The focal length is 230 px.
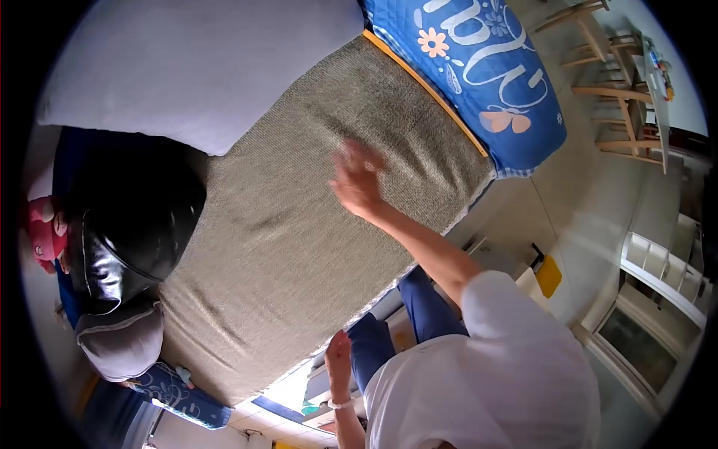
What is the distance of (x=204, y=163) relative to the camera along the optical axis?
46.3 centimetres

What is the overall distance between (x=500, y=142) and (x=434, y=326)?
492mm

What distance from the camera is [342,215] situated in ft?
1.769

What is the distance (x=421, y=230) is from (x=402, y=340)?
104.8 cm

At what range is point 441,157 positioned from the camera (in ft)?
1.707

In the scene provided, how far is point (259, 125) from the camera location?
46.2 cm

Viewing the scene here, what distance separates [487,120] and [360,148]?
0.301 meters

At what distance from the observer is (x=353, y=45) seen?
0.419 metres

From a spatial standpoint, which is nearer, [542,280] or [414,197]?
[414,197]

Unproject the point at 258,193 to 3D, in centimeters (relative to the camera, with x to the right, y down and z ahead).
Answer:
(-27.3, -7.7, 50.8)

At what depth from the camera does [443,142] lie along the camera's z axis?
0.511m

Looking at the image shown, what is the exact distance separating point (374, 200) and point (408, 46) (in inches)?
14.65

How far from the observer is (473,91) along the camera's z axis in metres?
0.387

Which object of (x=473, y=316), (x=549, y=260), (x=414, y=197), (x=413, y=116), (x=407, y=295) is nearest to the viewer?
(x=473, y=316)

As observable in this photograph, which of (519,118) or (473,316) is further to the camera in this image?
(519,118)

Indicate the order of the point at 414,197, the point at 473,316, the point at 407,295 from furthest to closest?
the point at 407,295, the point at 414,197, the point at 473,316

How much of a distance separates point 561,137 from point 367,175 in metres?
0.507

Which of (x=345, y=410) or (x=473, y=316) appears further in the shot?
(x=345, y=410)

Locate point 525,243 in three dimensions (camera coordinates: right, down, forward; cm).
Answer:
(99.2, 11.6, 122.3)

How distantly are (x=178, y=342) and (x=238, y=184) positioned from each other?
2.524 ft

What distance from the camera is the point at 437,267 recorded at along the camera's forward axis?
36.2 cm

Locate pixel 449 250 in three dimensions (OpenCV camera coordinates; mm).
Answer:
(128, 40, 354)

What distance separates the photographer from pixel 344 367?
415 millimetres
